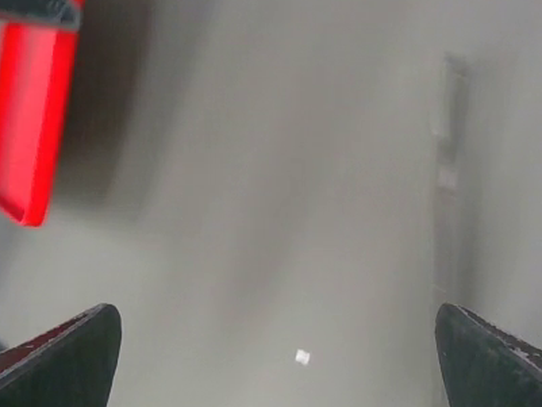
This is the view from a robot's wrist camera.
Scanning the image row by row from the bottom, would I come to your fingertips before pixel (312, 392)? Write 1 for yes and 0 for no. 0
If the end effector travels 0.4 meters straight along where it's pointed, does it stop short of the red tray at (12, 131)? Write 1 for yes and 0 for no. 0
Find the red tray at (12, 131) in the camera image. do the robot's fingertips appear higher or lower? lower
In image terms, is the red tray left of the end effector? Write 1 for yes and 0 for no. 1
